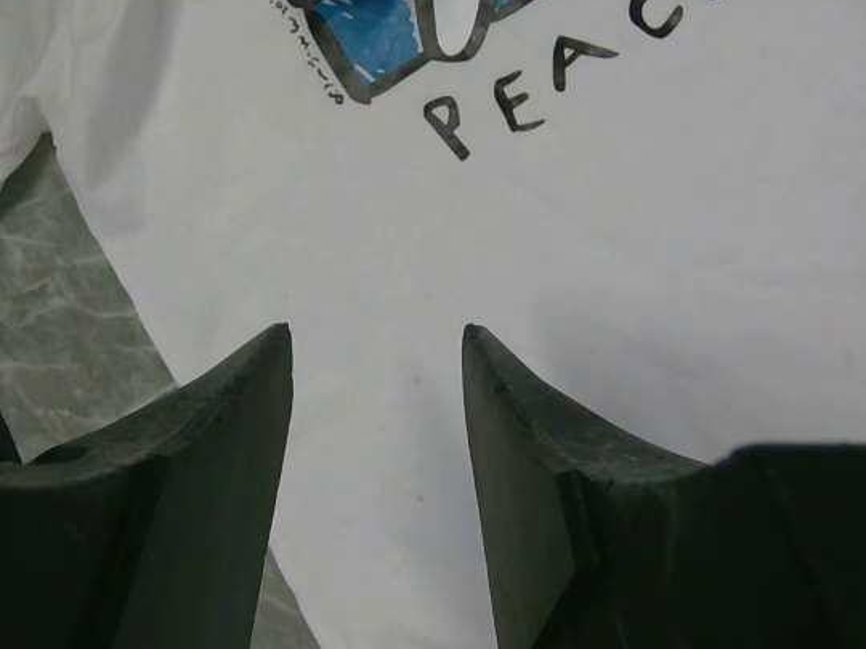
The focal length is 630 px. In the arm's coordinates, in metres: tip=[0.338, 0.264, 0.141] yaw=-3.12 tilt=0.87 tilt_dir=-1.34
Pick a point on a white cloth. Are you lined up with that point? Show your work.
White cloth: pixel (679, 247)
Where the gripper would land if lowered straight down: (457, 296)
Error right in the image ≈ 0.087 m
Error up in the image ≈ 0.021 m
Image right, in the arm's axes = (cos(yaw), sin(yaw)) = (cos(-3.12), sin(-3.12)) = (-1.000, -0.022)
Image up, in the arm's axes = (-sin(yaw), cos(yaw)) = (0.022, -1.000)
Move = error right * image right + error up * image up = 0.087 * (-1.000, -0.022) + 0.021 * (0.022, -1.000) = (-0.087, -0.023) m
Target = tip + move = (0.338, 0.264) + (-0.087, -0.023) = (0.251, 0.241) m
Distance to move = sqrt((-0.087)^2 + (-0.023)^2) = 0.090 m
Lined up (within 0.02 m)? 0.090 >= 0.02, so no
